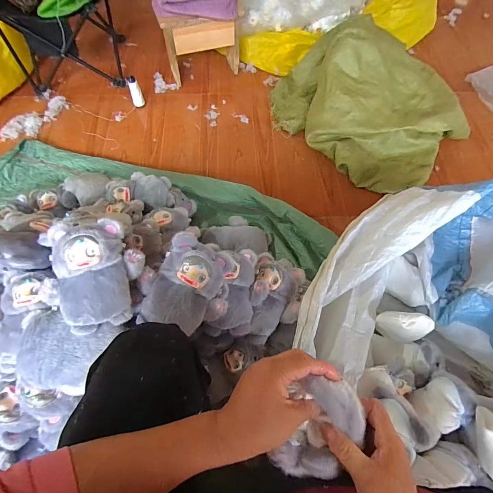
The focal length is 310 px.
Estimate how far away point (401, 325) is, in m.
0.639
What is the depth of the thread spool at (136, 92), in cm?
113.9
